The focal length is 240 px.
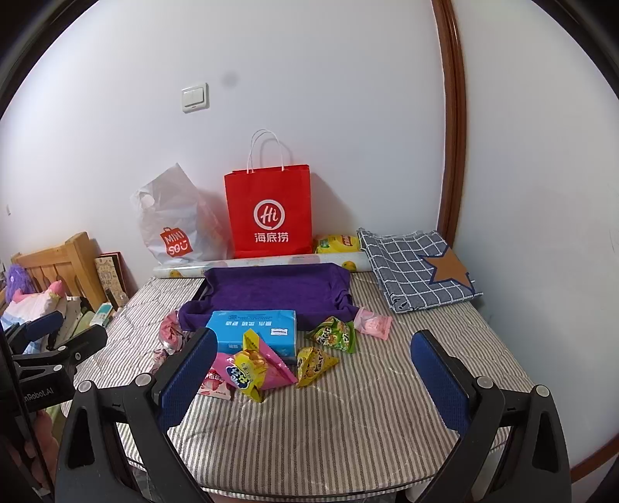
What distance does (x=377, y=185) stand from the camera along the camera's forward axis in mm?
699

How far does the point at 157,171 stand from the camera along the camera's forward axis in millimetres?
625

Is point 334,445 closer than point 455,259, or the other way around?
point 334,445

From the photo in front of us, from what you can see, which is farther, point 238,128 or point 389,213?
point 389,213

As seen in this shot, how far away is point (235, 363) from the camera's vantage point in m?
0.288

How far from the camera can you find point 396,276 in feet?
1.788

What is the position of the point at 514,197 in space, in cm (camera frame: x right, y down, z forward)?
(48.5, -16.1, 40.8)

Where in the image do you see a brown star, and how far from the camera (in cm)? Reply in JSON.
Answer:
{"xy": [448, 267], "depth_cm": 57.3}

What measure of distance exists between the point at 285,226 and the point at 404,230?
41.4 cm

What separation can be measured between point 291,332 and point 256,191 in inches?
15.30

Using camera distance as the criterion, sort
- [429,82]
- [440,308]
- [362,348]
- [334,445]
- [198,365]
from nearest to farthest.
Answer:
[198,365] → [334,445] → [362,348] → [440,308] → [429,82]

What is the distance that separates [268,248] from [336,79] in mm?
540

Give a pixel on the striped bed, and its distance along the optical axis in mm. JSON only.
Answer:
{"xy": [348, 417], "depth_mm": 279}

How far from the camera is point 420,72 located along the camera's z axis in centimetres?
50.8

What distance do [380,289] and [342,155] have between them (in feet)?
1.314

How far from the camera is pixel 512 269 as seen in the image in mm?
442

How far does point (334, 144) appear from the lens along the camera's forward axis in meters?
0.634

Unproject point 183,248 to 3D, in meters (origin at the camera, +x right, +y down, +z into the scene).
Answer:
(-0.374, -0.044, 0.610)

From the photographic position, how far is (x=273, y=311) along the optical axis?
0.407 meters
